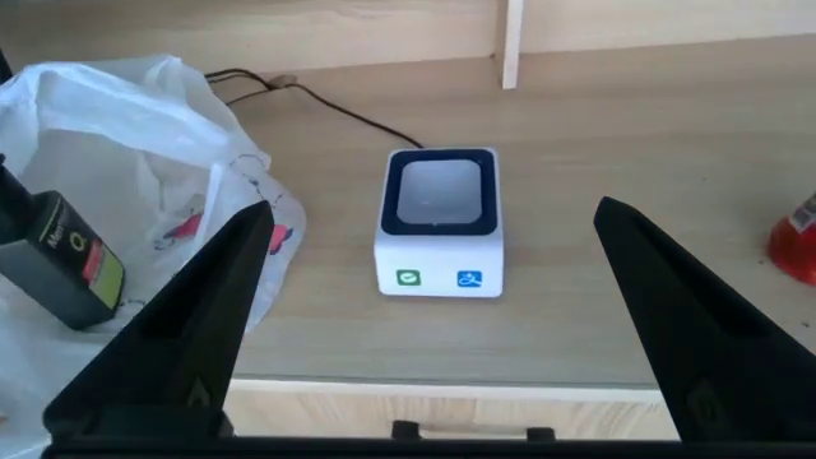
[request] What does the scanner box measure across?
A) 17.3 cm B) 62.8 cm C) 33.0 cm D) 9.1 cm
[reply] D
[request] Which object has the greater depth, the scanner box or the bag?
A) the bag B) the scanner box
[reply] A
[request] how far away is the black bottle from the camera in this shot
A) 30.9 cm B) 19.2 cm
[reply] A
